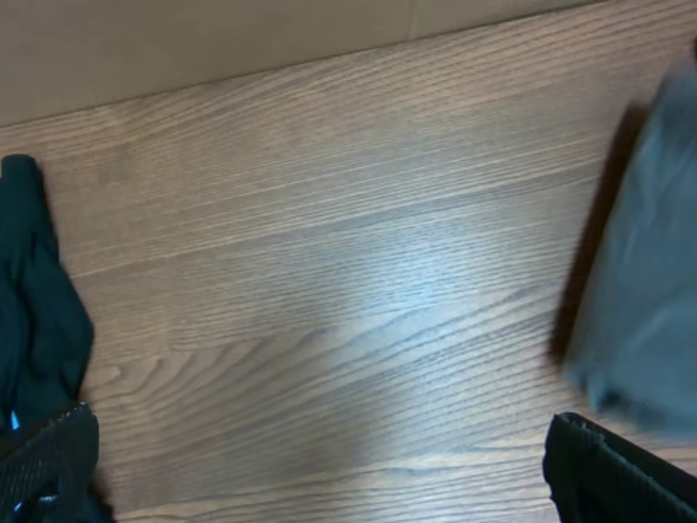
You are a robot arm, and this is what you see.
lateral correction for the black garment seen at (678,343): Right
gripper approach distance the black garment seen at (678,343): 239 mm
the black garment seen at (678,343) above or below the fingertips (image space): Above
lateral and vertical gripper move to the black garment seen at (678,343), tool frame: Right by 286 mm / down by 152 mm
